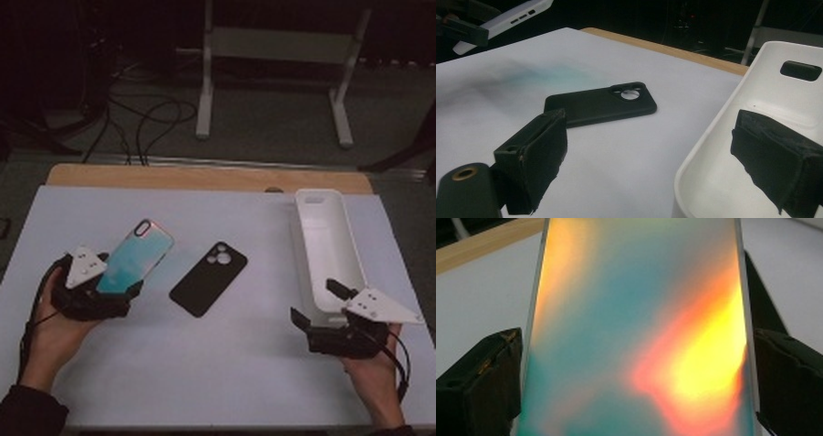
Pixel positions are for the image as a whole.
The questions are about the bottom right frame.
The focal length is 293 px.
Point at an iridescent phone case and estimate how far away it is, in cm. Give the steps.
Position in the image: (639, 357)
Edges: (526, 336), (751, 336)
Size in pixels = 751 - 526 = 225 px
Actual size ≈ 6.5 cm
Depth = focal length · actual size / size in pixels = 293 · 6.5 / 225 = 8.5 cm
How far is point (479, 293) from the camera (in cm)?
29.5
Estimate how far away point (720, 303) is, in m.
0.086
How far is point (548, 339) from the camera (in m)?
0.086
